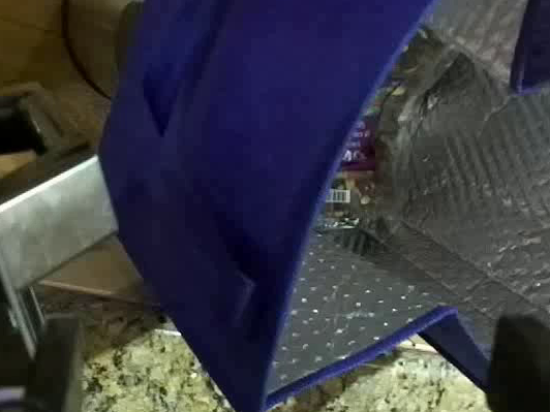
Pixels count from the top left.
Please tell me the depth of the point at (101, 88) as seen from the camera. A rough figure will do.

about 1.28 m

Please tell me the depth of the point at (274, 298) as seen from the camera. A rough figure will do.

about 0.36 m

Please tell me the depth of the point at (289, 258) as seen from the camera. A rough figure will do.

about 0.35 m

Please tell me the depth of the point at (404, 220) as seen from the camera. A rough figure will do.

about 0.72 m

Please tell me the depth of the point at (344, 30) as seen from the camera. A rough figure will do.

about 0.36 m

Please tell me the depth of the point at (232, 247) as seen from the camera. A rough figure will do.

about 0.40 m

